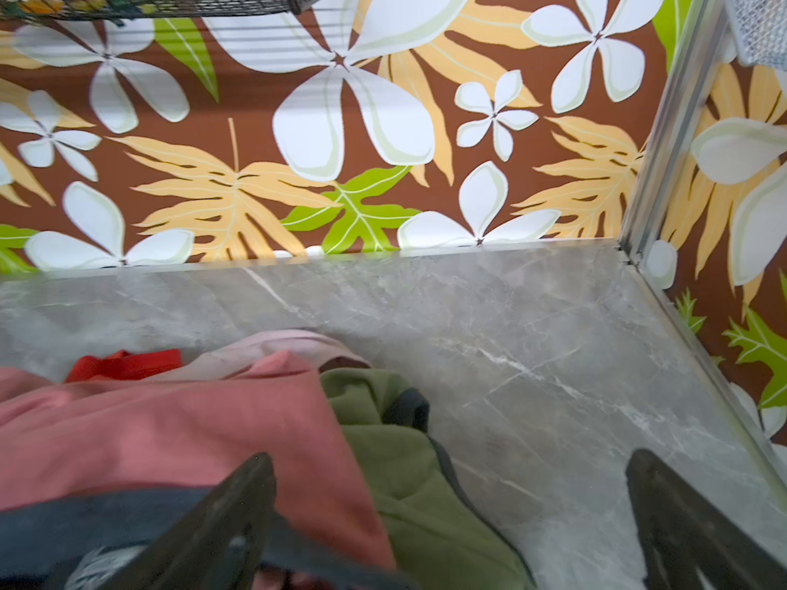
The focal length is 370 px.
> Check the distance from my fingertips to the red garment seen at [154, 363]. In millimetres, please.
Roughly 354 mm
> Is the gripper going to be short of the cloth seen at [450, 550] even after moving 80 mm in the direction it points? (Y/N)
N
> Give me the side offset to the cloth seen at [450, 550], measured from the fingertips. In millimetres, please.
Right 3 mm
> In the end effector's frame, where vertically is the cloth seen at [450, 550] compared with the gripper's line of pointing, in millimetres?
Down 127 mm
